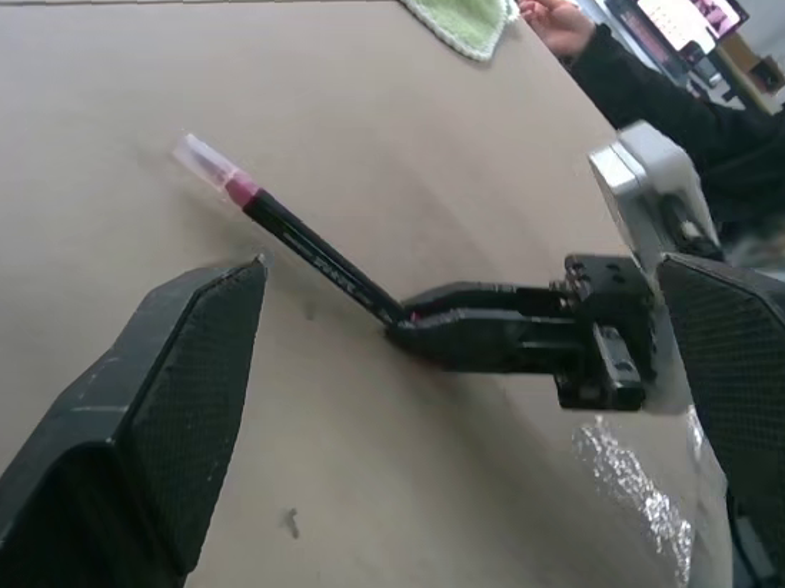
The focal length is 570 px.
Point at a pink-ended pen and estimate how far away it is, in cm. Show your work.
Position in the image: (209, 165)
Edges: (180, 141), (402, 319)
Span in pixels = √((402 − 180)² + (319 − 141)²) = 285 px
Actual span ≈ 11.2 cm
Depth = focal length × actual span ÷ span in pixels = 570 × 11.2 ÷ 285 = 22.4 cm
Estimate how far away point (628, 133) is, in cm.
20.1
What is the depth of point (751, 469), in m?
0.075
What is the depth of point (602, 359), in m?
0.198
